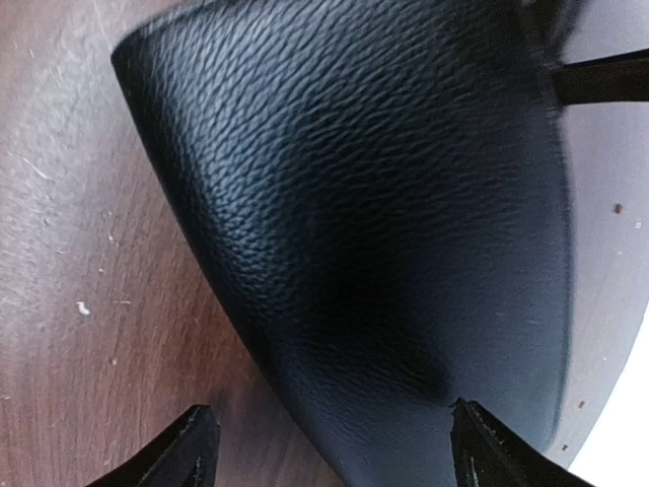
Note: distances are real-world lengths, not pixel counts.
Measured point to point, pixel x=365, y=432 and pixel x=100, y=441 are 10 centimetres apart.
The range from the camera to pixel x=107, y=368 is 9 centimetres.
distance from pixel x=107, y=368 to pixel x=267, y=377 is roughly 5 centimetres
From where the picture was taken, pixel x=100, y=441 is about 9 centimetres away.
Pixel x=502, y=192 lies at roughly 9 centimetres from the camera.
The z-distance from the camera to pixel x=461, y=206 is 9 centimetres.
